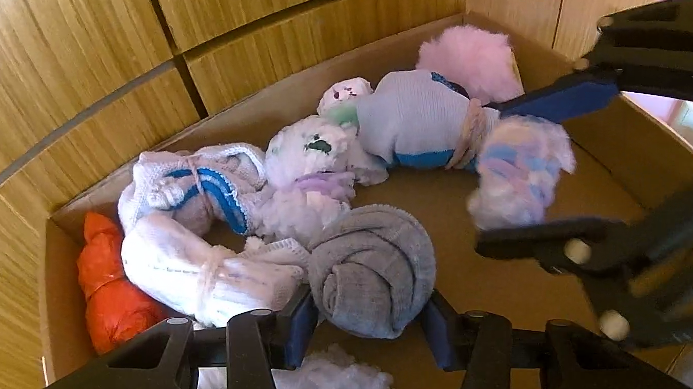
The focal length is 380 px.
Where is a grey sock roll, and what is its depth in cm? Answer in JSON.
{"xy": [372, 268], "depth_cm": 12.4}
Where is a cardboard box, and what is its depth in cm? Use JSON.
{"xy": [632, 160], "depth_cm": 18.2}
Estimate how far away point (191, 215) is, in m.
0.17
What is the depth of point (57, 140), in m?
0.14
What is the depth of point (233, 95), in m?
0.19
